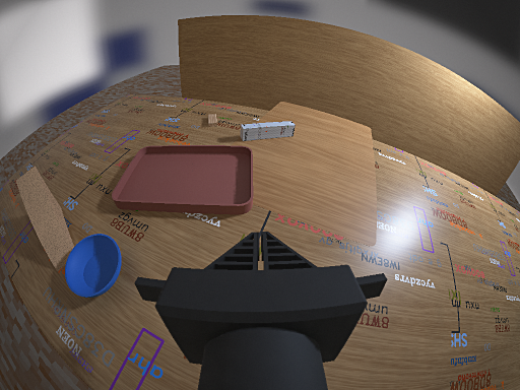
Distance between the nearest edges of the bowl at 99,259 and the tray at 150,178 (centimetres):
6.2
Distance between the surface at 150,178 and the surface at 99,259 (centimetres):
16.0
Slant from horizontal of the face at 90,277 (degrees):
0
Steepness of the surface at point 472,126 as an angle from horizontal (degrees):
90
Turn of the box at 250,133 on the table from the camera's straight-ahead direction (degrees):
67
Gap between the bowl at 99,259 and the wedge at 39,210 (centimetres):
2.0
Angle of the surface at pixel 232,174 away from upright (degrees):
90
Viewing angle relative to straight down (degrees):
45
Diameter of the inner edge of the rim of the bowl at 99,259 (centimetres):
8.1
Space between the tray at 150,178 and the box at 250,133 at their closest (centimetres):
4.6
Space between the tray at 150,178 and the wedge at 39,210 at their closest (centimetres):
9.2
